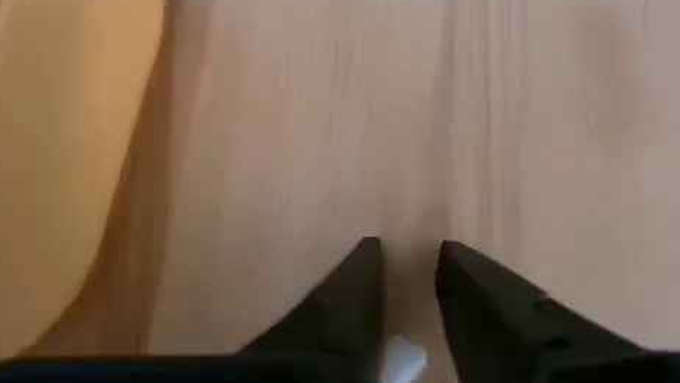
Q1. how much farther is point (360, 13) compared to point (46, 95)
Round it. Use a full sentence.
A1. From the viewpoint, point (360, 13) is farther than point (46, 95) by approximately 4 centimeters.

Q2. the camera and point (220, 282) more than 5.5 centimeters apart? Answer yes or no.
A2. Yes.

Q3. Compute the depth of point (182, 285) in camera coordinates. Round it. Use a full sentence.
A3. From the viewpoint of this photo, point (182, 285) is 11 centimeters away.

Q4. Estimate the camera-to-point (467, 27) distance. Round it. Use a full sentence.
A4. In camera coordinates, point (467, 27) has a depth of 12 centimeters.

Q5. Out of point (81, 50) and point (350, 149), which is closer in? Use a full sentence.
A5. Comparing point (81, 50) and point (350, 149), the smaller distance from the camera belongs to point (81, 50).

